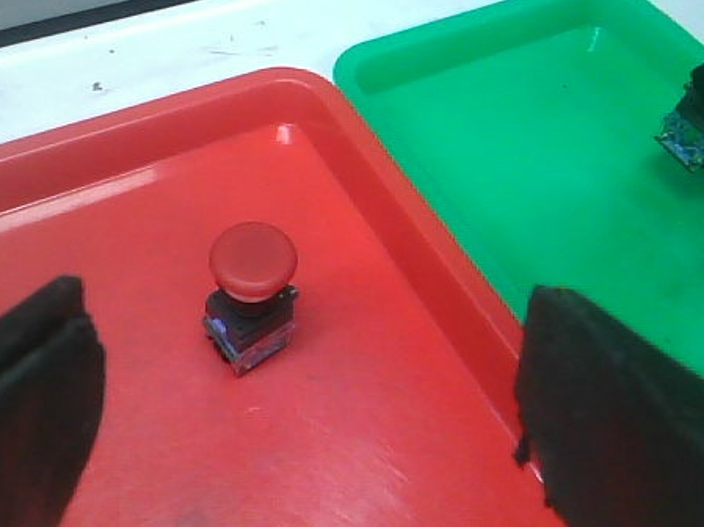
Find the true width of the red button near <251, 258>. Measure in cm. 3.6 cm
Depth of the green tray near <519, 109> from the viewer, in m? 0.525 m
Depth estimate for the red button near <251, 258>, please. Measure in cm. 33.2 cm
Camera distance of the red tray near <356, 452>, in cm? 35.5 cm
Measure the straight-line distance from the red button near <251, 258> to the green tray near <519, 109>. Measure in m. 0.266 m
